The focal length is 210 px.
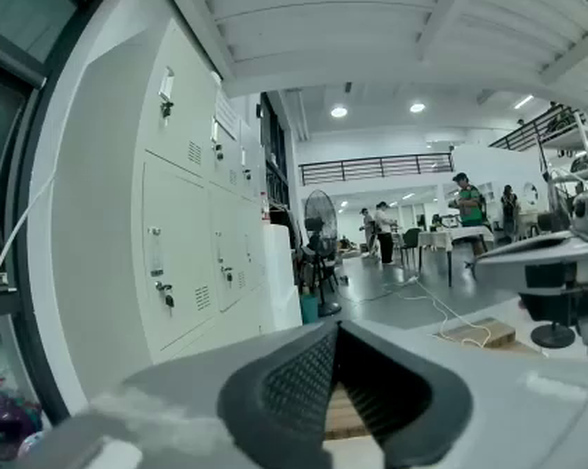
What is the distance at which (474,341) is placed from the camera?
1.142 meters

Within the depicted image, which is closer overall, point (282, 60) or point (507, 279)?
point (507, 279)

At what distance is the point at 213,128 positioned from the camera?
0.758m

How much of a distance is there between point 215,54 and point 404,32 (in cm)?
166.3

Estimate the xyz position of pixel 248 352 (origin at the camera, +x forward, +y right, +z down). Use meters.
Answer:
(0.080, -0.019, 0.047)

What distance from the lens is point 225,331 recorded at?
0.714m

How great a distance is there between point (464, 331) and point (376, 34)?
2.706 meters

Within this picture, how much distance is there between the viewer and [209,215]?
28.32 inches

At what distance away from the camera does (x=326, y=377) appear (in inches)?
3.66

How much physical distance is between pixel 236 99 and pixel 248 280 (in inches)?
80.25

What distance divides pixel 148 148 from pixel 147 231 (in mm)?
197

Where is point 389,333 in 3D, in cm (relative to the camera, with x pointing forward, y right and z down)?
(8.8, 4.3, 4.8)

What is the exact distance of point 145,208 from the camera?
0.443 m

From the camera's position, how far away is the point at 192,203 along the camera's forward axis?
2.060ft

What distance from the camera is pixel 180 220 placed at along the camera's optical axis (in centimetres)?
56.8

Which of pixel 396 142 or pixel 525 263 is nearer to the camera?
pixel 525 263

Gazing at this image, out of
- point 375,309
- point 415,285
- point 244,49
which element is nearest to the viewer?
point 244,49

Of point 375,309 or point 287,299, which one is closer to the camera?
point 287,299

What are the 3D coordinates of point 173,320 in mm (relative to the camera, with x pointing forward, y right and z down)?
(488, -300, 213)

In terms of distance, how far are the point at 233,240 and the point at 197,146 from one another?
1.284ft

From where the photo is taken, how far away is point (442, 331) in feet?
4.692

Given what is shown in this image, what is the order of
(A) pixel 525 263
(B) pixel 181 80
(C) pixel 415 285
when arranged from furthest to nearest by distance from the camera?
1. (C) pixel 415 285
2. (B) pixel 181 80
3. (A) pixel 525 263

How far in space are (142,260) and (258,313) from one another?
0.721 meters
